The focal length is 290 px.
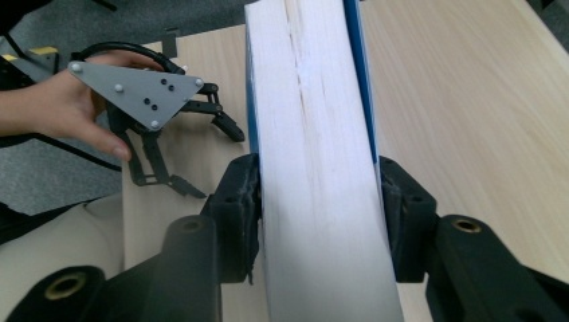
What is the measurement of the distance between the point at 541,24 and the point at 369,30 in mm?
240

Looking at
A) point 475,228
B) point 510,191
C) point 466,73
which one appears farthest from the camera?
point 466,73

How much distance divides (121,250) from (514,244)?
461 millimetres

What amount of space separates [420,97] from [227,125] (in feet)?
0.81

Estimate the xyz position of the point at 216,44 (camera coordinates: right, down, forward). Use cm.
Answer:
(-9.6, -16.8, 41.7)

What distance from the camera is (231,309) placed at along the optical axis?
287 millimetres

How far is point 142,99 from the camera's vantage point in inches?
8.88

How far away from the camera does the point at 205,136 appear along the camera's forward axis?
1.182 ft

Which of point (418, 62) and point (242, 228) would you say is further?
point (418, 62)

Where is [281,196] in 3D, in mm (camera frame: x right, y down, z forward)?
(-1, 10, 87)

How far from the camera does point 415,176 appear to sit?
0.33 m

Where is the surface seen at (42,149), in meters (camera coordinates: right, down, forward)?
(-0.935, -0.047, 1.121)

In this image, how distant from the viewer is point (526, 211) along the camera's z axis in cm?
31.3

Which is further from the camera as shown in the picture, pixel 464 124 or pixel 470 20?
pixel 470 20

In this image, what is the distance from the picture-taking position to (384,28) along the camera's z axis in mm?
414

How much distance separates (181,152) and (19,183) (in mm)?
1122

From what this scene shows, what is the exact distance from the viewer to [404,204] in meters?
0.08

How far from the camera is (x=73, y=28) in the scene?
52.99 inches

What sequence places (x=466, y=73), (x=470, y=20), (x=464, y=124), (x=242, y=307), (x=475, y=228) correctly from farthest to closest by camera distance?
(x=470, y=20), (x=466, y=73), (x=464, y=124), (x=242, y=307), (x=475, y=228)

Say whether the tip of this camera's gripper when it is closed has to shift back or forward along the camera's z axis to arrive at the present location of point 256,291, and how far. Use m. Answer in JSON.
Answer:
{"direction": "forward", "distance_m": 0.180}

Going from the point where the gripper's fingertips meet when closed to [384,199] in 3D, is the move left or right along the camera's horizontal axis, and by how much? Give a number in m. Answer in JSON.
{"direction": "right", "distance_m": 0.021}

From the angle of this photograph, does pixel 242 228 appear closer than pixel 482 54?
Yes

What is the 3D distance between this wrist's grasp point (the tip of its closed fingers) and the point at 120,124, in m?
0.23

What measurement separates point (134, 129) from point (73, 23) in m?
1.50

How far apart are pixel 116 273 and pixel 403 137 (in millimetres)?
400

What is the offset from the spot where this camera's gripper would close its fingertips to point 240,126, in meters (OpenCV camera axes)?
(-0.062, -0.052, 0.252)

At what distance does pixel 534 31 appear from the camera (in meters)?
0.40
